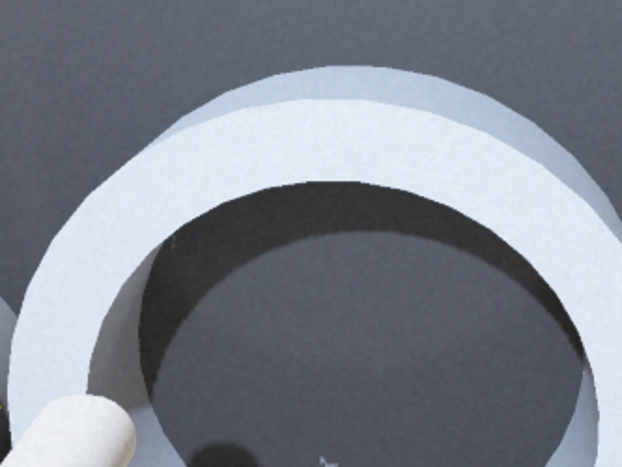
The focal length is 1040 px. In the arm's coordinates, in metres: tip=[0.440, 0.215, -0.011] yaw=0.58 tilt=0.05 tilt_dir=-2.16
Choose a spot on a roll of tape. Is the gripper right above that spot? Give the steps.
Roll of tape: pixel (385, 146)
Going straight down, the gripper lands at: (445, 284)
Error right in the image: about -0.009 m
Error up in the image: about 0.031 m
Image right, in the arm's axes = (cos(yaw), sin(yaw)) = (cos(0.58), sin(0.58)) = (0.836, 0.548)
Image up, in the arm's axes = (-sin(yaw), cos(yaw)) = (-0.548, 0.836)
Move = error right * image right + error up * image up = -0.009 * (0.836, 0.548) + 0.031 * (-0.548, 0.836) = (-0.025, 0.021) m
Goal = tip + move = (0.440, 0.215) + (-0.025, 0.021) = (0.415, 0.236) m
Length of the move = sqrt((-0.025)^2 + 0.021^2) = 0.033 m
Lined up (within 0.02 m)? 0.033 >= 0.02, so no
